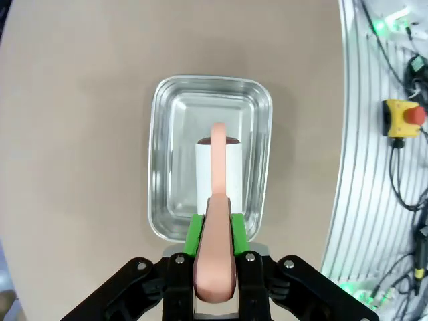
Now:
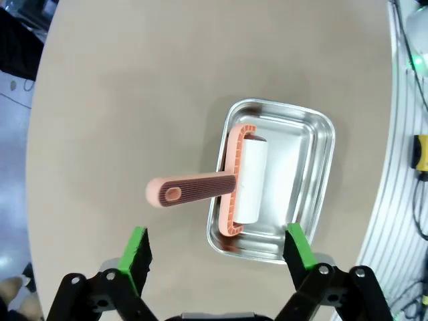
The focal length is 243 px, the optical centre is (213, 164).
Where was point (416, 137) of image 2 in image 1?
[384, 102]
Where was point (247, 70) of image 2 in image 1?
[179, 50]
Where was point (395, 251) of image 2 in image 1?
[377, 224]
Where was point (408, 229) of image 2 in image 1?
[389, 200]
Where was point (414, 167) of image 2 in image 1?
[386, 134]
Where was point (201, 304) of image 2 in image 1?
hidden
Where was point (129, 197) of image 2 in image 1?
[81, 193]
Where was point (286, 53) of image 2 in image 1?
[219, 28]
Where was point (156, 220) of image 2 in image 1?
[108, 213]
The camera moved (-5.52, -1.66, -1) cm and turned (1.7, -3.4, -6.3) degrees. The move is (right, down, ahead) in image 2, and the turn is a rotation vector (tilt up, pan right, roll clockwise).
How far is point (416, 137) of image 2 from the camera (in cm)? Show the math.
In image 1: (384, 102)
Lens distortion: too large to triangulate
Estimated depth ≈ 41.5 cm
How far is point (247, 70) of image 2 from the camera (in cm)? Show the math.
In image 1: (179, 50)
Lens distortion: too large to triangulate
Estimated depth ≈ 30.6 cm
